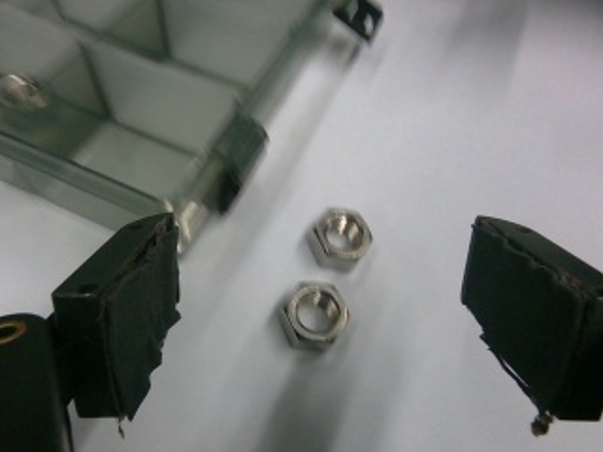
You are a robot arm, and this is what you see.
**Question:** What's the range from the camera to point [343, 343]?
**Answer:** ~0.147 meters

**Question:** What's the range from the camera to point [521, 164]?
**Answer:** ~0.206 meters

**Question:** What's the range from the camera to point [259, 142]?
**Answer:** ~0.151 meters

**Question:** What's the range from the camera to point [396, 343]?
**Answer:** ~0.150 meters

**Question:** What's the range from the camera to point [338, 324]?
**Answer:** ~0.139 meters

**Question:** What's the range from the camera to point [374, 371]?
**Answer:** ~0.144 meters

